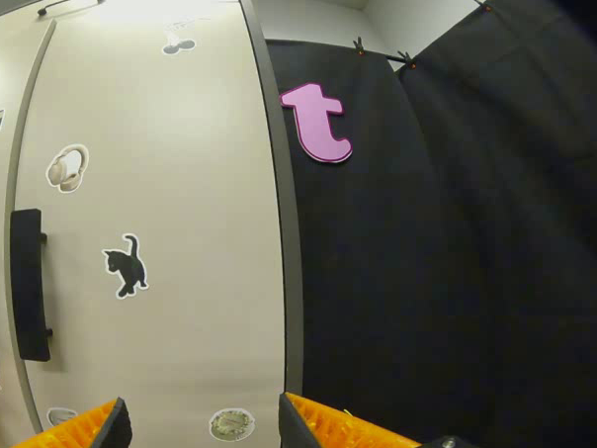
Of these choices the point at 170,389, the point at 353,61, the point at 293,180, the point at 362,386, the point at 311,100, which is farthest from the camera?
the point at 353,61

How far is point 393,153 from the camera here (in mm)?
915

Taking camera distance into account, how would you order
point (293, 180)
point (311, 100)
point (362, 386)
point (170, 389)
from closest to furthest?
1. point (170, 389)
2. point (293, 180)
3. point (362, 386)
4. point (311, 100)

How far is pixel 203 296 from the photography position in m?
0.246

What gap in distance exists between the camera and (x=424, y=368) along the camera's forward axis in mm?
769

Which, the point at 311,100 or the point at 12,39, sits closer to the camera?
the point at 12,39

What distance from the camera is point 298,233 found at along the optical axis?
0.285m

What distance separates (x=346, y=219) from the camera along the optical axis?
2.702ft

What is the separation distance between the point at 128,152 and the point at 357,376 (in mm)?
778

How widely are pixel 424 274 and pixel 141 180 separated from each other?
31.19 inches

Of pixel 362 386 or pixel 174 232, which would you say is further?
pixel 362 386

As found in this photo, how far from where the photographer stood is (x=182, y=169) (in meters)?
0.262

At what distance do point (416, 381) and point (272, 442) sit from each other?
2.255 ft

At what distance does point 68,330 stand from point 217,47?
0.373 m

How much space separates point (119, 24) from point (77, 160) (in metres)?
0.246

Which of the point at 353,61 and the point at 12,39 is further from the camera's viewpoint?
the point at 353,61

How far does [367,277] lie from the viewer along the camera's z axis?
800 millimetres

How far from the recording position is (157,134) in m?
0.262

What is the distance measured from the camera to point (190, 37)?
11.98 inches

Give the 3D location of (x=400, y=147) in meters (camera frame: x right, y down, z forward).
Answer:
(0.331, -0.264, 0.929)

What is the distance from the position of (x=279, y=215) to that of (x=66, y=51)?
0.346 m

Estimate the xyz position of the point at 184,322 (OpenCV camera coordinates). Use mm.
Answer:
(-91, 93, 237)

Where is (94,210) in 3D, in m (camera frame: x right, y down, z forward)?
(-0.172, -0.017, 0.229)
